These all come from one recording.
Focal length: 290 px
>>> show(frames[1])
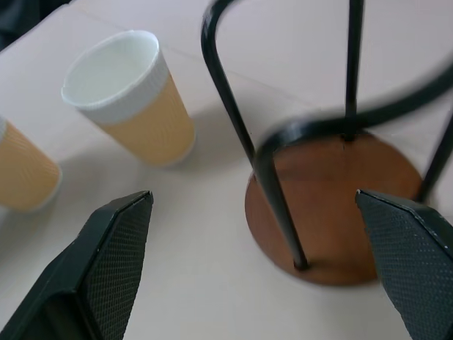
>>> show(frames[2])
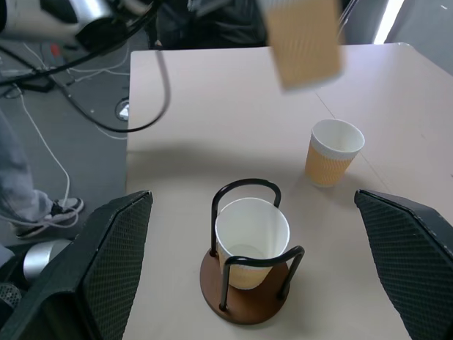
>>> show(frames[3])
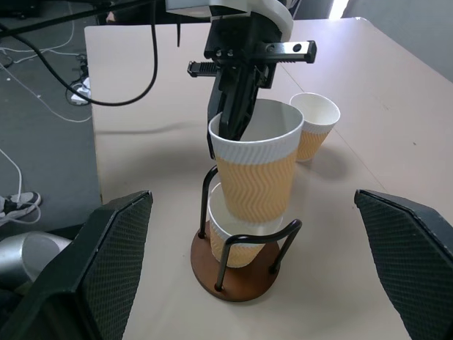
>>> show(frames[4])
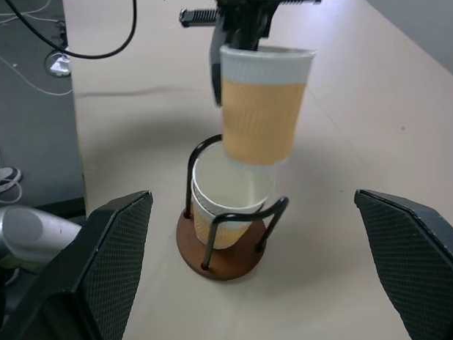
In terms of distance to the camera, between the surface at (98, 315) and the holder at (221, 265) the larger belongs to the holder at (221, 265).
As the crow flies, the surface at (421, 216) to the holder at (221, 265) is 25.5 cm.
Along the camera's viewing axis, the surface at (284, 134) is 21.4 cm out.
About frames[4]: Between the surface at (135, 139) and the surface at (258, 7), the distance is 24.9 cm.
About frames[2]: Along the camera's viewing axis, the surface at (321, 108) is 58.0 cm out.
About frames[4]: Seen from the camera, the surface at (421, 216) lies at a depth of 7.4 cm.
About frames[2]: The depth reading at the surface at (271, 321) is 30.5 cm.
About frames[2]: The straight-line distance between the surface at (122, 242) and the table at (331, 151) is 35.7 cm.
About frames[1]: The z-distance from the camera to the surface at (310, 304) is 15.9 cm.
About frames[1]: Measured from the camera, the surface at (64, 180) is 28.0 cm away.
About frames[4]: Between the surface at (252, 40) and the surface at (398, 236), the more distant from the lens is the surface at (252, 40).
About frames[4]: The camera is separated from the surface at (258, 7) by 20.4 cm.
